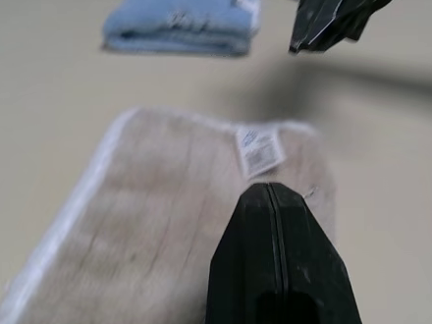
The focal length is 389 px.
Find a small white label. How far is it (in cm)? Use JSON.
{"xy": [258, 150], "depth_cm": 22.2}
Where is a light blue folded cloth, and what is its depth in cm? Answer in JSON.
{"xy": [181, 12], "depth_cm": 39.0}
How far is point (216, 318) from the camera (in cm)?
7.7
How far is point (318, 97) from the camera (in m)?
0.352
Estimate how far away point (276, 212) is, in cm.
9.9
